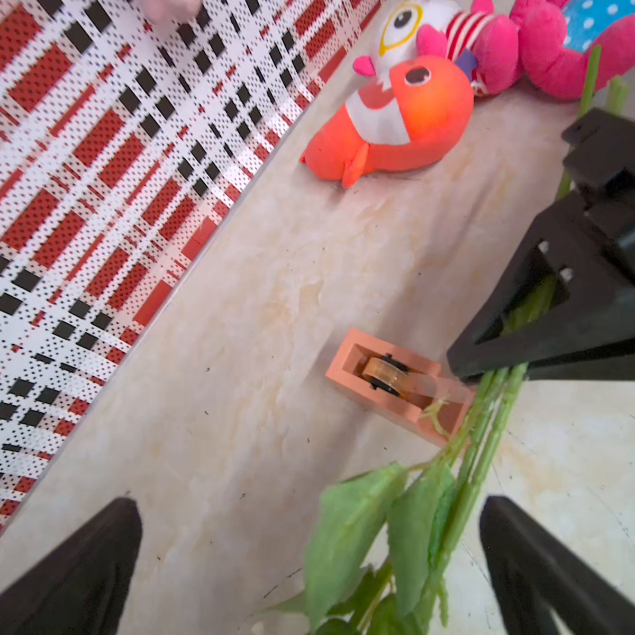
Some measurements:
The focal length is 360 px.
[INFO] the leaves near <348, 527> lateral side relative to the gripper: Right
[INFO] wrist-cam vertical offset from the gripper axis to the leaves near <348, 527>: Down: 32 millimeters
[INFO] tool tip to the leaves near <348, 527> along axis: 19 millimeters
